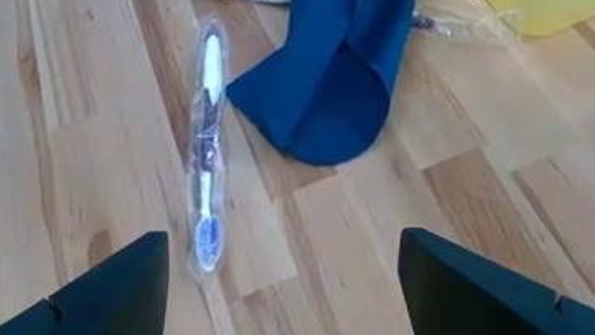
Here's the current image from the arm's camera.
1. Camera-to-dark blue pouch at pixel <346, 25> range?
approximately 13.8 in
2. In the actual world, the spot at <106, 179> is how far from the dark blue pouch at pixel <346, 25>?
approximately 7.4 in
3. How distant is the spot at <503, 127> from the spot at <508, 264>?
approximately 3.3 in
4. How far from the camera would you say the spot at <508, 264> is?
approximately 11.6 in
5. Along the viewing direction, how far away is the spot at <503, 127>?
approximately 13.1 in
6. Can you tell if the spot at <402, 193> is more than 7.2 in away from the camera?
yep
